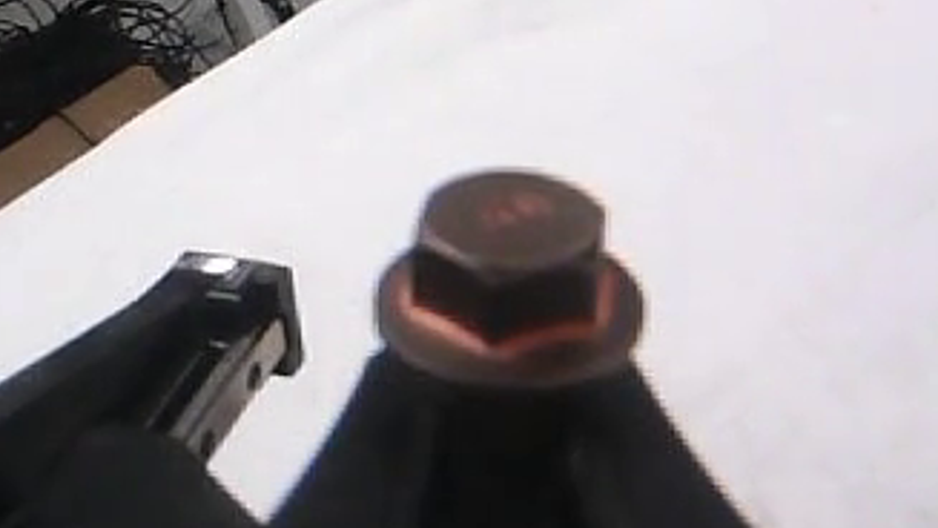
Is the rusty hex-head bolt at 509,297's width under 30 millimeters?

yes

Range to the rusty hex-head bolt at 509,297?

~99 millimeters

